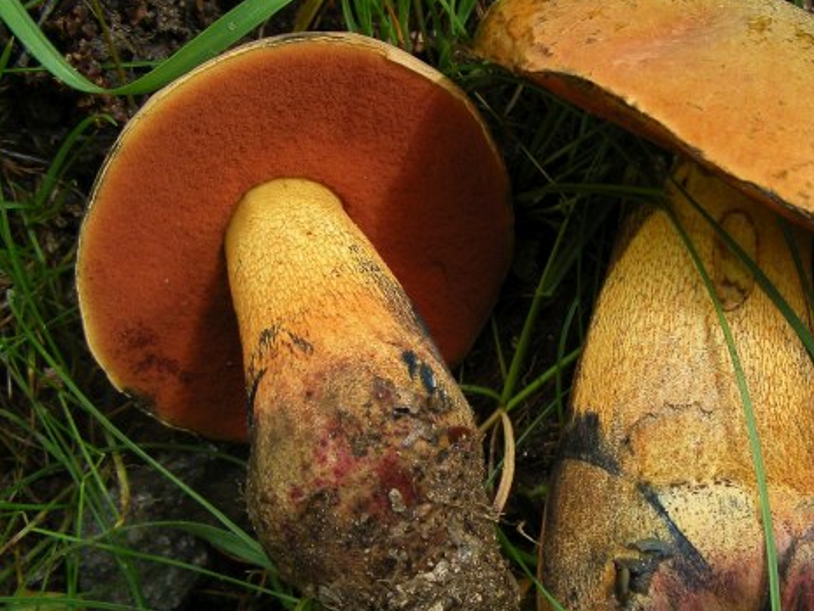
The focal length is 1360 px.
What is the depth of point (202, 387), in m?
0.312
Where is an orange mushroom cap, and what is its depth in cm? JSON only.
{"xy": [755, 112], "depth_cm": 24.1}
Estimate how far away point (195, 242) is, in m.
0.296
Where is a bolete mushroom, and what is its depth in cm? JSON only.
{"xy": [671, 344], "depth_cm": 27.2}
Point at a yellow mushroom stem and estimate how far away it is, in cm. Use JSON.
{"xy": [699, 463], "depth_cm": 26.3}
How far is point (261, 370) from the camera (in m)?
0.266
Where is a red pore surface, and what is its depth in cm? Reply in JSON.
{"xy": [265, 139], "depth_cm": 28.6}
